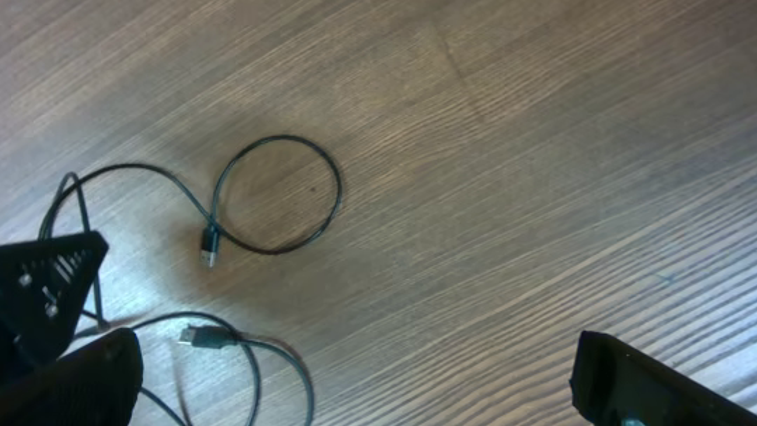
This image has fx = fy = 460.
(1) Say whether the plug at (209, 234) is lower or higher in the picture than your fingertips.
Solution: higher
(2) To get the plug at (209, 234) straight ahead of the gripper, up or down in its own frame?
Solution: down
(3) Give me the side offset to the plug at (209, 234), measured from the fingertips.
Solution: left by 13.0 centimetres
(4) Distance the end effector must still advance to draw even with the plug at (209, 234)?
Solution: 25.0 centimetres
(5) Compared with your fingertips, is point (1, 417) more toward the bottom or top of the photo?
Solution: bottom
